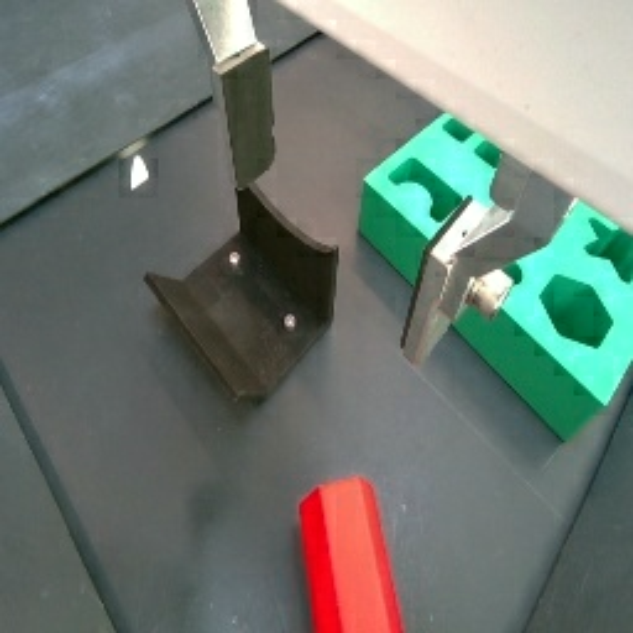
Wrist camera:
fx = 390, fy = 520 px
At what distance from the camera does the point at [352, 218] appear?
40.3cm
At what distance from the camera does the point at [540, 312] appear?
29.2cm
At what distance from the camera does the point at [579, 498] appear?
28.0cm
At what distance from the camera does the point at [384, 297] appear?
35.7cm
